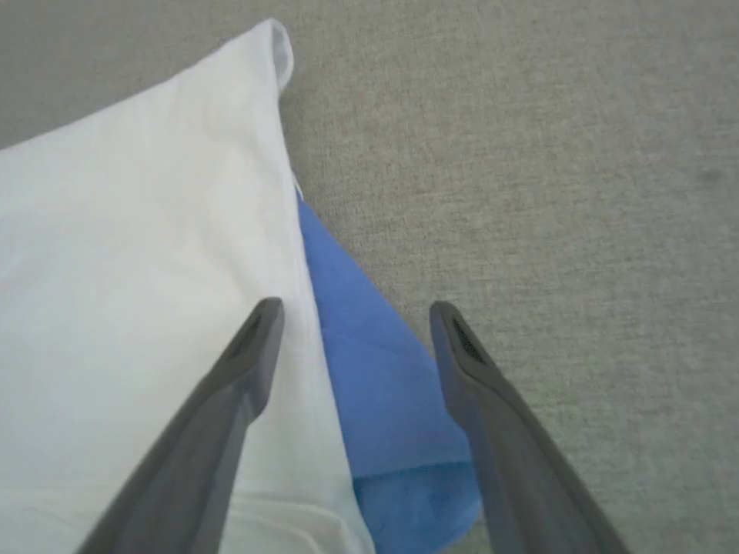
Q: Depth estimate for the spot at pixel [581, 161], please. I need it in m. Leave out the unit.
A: 0.128
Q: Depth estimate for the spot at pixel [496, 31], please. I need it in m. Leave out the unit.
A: 0.152
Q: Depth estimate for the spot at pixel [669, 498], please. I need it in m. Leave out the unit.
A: 0.100
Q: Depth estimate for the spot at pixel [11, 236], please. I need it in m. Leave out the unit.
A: 0.155
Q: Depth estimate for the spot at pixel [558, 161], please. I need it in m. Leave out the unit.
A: 0.129
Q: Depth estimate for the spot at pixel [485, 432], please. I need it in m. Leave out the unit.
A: 0.073
